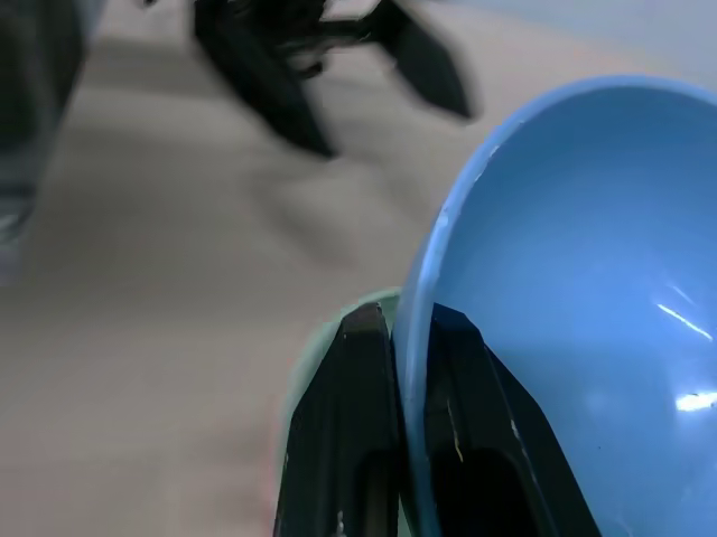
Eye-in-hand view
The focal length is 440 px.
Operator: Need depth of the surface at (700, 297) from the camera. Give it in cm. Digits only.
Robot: 13.2
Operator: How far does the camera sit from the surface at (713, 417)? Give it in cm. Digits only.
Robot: 12.8
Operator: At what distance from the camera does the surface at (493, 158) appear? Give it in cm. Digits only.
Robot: 7.7
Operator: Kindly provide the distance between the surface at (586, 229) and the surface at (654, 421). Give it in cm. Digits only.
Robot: 6.0
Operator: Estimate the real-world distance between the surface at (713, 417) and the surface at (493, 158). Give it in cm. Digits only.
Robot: 11.5
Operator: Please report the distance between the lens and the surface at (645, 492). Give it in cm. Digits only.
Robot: 12.0
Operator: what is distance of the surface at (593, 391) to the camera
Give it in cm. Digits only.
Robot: 12.5
